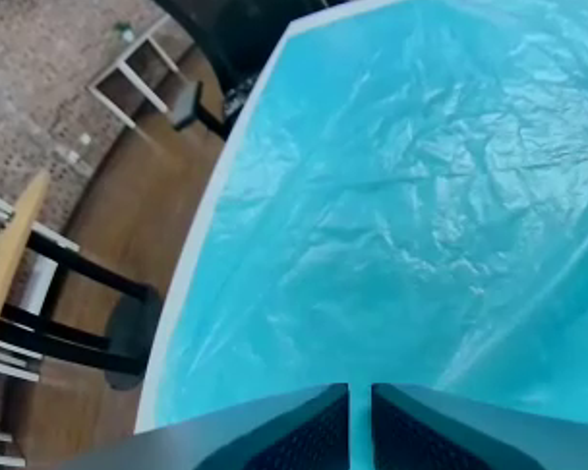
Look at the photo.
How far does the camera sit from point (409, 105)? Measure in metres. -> 0.150
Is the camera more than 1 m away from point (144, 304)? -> yes
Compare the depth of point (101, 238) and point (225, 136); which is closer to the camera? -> point (225, 136)
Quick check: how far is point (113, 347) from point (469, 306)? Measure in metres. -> 1.862
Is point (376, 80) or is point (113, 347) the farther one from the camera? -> point (113, 347)
